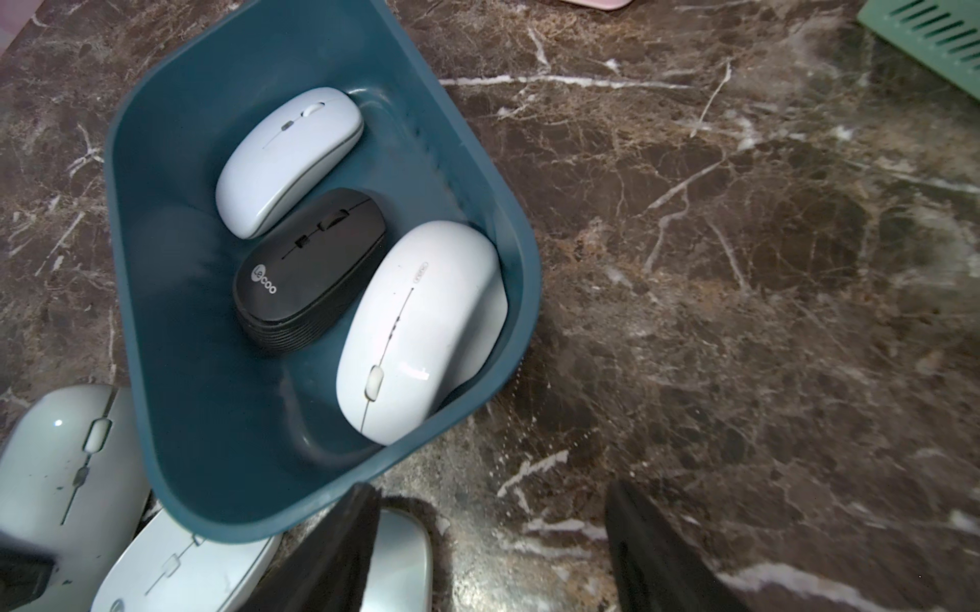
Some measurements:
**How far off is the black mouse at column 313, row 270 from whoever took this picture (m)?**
0.179m

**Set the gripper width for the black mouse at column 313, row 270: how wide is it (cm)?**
5.7cm

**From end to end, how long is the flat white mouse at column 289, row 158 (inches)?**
4.3in

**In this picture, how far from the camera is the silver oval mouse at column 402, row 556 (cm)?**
14.7cm

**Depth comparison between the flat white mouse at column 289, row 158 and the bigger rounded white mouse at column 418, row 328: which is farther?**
The flat white mouse

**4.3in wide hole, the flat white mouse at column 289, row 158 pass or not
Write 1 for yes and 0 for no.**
1

